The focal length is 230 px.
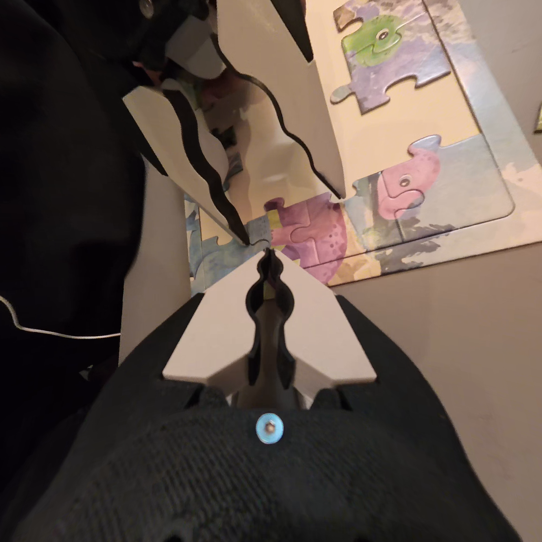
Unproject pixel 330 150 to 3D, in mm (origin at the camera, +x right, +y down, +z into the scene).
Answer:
(30, -61, 116)

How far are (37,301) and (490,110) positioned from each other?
0.333 metres

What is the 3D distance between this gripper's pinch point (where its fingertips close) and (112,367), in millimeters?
262

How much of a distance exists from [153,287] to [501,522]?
9.12 inches

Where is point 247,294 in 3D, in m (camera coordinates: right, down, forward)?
(-0.010, 0.010, 0.095)

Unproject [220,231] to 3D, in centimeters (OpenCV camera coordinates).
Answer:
(-4.1, -3.2, 18.7)

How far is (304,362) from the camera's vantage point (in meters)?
0.068

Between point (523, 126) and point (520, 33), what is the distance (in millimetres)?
51

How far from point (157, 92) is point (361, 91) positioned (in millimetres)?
124

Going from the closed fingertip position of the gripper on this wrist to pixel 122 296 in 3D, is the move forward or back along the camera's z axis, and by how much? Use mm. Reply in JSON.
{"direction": "forward", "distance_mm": 79}

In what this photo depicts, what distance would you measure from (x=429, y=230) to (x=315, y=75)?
9.2 centimetres

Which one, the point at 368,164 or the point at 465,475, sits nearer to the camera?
the point at 465,475

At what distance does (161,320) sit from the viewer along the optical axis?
0.202 meters

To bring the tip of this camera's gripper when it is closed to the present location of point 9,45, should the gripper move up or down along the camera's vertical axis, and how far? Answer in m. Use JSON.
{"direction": "up", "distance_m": 0.174}

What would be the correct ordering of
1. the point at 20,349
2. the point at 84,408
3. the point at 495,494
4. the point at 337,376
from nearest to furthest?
the point at 337,376 → the point at 495,494 → the point at 20,349 → the point at 84,408

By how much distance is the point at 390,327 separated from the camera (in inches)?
4.80

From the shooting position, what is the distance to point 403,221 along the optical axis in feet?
0.414

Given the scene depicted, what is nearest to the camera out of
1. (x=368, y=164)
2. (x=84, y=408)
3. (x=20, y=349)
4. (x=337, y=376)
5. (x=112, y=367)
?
(x=337, y=376)

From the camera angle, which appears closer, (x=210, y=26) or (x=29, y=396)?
(x=210, y=26)

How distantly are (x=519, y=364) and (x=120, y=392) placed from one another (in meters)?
0.152

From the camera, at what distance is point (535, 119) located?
4.22 inches

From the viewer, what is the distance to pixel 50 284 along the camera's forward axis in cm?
19.4

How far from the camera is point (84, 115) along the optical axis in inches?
8.57

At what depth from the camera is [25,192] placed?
0.614ft

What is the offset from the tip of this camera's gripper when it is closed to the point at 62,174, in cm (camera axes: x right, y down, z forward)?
(-18.7, -7.1, 5.1)

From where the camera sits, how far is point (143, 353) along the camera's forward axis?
0.230ft

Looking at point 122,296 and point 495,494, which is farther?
point 122,296
